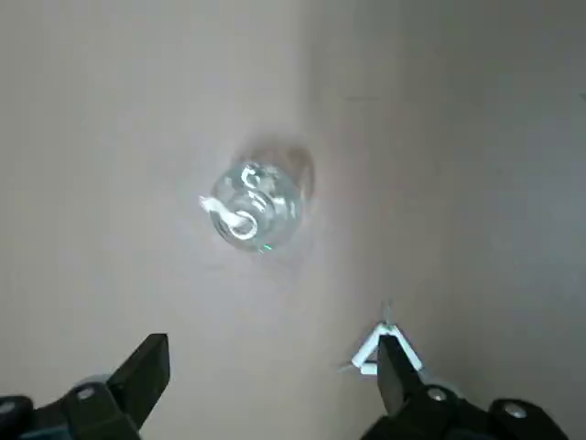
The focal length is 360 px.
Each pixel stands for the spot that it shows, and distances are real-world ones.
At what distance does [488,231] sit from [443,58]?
16.2 centimetres

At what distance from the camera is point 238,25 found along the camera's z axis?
300 mm

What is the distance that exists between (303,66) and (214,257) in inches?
7.91

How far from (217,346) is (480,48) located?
15.16 inches

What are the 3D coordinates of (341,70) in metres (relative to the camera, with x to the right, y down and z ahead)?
(0.040, -0.133, 0.304)

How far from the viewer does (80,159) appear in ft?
1.135

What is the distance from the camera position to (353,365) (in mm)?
391

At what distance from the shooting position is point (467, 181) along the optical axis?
323 millimetres

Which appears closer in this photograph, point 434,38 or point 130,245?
point 434,38

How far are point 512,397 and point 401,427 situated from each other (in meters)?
0.406

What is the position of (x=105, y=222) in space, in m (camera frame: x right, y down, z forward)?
(-0.194, -0.003, 0.363)

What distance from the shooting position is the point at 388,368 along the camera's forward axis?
0.119m

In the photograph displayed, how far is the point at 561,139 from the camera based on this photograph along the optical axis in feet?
1.004

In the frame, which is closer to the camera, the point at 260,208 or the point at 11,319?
the point at 260,208

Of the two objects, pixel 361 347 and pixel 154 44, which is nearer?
pixel 154 44

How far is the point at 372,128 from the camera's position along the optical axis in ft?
1.036

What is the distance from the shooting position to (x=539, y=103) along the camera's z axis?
0.981ft
